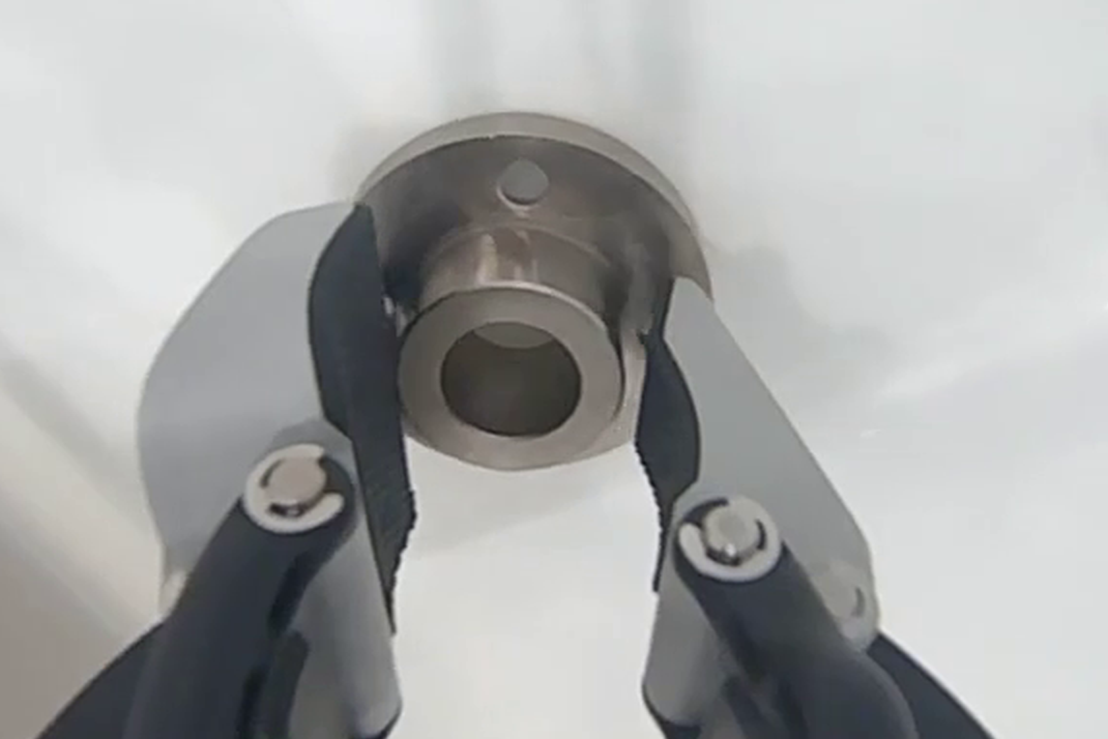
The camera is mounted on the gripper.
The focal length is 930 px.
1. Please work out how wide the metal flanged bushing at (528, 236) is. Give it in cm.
4.2 cm
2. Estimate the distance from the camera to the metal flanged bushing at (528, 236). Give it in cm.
12.3 cm
